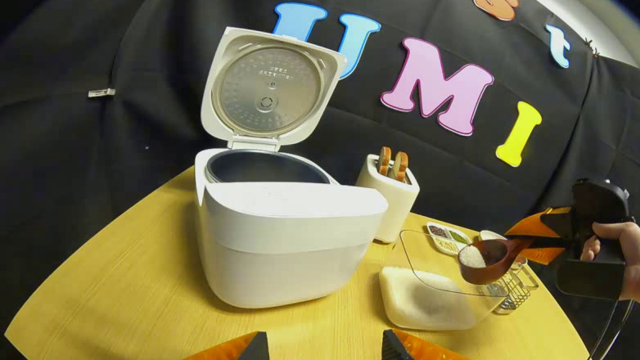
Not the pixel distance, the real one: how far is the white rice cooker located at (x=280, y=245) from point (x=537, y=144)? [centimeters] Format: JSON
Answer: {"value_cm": 111}
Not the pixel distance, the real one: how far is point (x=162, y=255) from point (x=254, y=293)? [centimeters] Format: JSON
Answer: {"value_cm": 20}
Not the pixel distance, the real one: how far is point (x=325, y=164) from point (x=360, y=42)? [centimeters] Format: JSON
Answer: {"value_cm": 46}
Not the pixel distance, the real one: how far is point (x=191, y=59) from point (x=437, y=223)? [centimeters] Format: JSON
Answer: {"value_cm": 96}
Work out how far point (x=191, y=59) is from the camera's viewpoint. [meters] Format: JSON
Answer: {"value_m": 0.66}
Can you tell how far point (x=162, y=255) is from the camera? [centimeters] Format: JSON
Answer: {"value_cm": 35}
